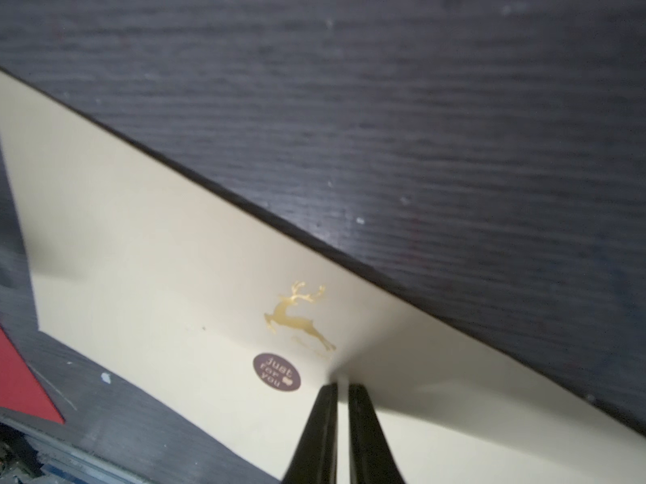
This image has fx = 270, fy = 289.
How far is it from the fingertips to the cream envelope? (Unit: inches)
2.9 inches.
